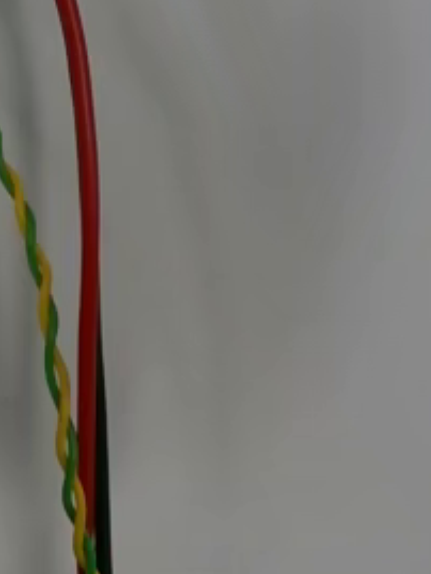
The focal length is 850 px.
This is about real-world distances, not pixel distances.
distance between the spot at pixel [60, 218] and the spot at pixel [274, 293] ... 1.3 in
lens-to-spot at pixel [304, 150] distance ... 4.7 in
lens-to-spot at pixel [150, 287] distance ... 4.8 in
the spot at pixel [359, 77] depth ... 4.6 in
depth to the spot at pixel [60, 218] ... 4.6 in
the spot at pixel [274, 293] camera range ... 4.9 in
